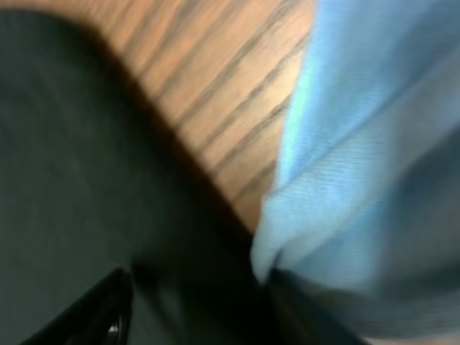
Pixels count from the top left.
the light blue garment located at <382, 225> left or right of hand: right
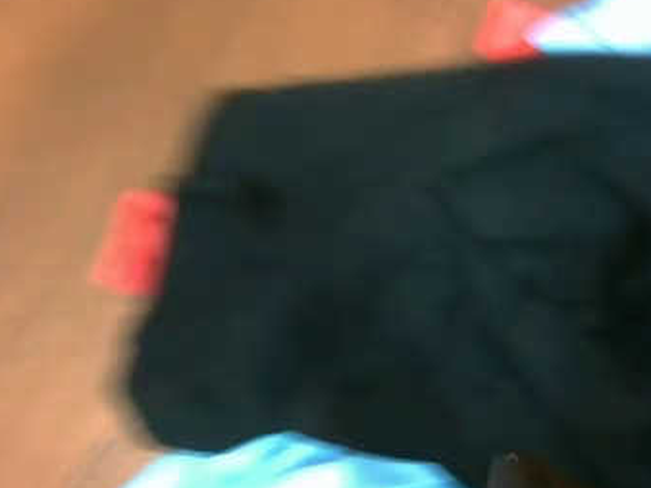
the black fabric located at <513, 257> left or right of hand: right
